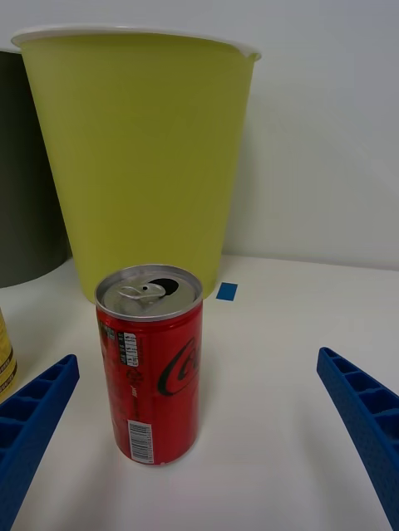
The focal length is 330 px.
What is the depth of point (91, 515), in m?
0.161
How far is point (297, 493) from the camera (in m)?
0.172
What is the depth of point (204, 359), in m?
0.265
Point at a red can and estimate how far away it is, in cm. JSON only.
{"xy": [150, 333], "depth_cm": 14.0}
